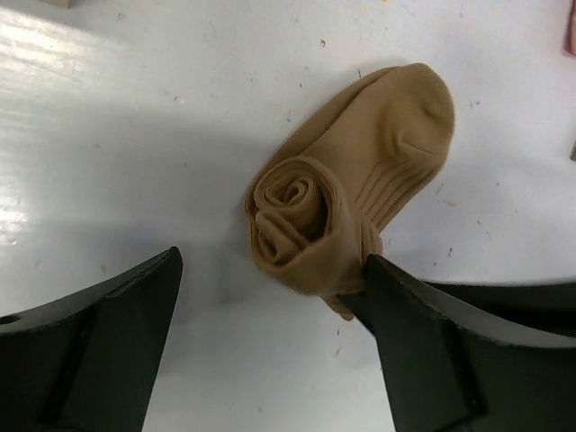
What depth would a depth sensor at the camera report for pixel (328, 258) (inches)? 5.5 inches
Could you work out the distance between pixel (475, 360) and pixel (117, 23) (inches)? 6.0 inches
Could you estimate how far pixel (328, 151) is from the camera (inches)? 6.7 inches
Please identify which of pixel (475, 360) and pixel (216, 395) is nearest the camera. pixel (475, 360)
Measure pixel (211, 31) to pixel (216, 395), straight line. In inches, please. 7.1 inches
